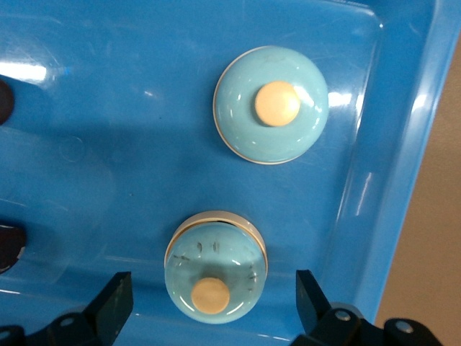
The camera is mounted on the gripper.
Operator: How far does the TCP still need to travel forward to reach the level of the blue tray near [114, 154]?
Options: 1.9 cm | 4.0 cm
Robot: 1.9 cm
Operator: How far across, left or right, is the blue tray from the jaws?
Options: 6.3 cm left | 6.3 cm right
Robot: 6.3 cm left
Operator: Camera frame question: should the TCP go up or down to point at the blue tray?
Options: down | up
Robot: up
